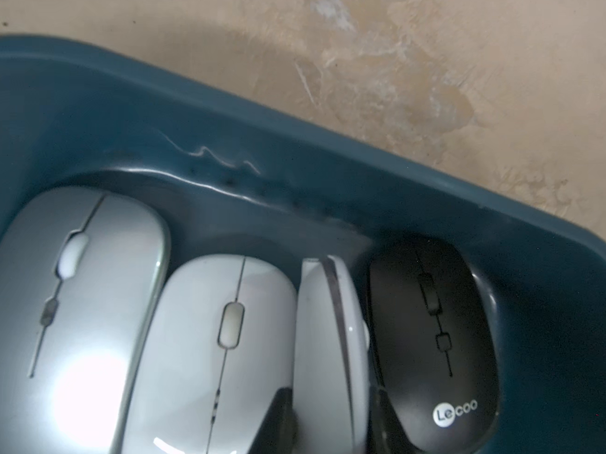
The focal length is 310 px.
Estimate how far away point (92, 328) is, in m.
0.11
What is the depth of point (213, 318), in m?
0.12
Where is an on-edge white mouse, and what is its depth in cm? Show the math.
Pixel: (328, 342)
Opposite edges: (293, 384), (369, 385)
Span in the image = √((369 − 293)² + (385 − 384)²) = 76 px
Physical span ≈ 2.1 cm
Distance from the camera = focal length × physical span ÷ span in the image = 310 × 2.1 ÷ 76 = 8.6 cm
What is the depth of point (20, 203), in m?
0.11
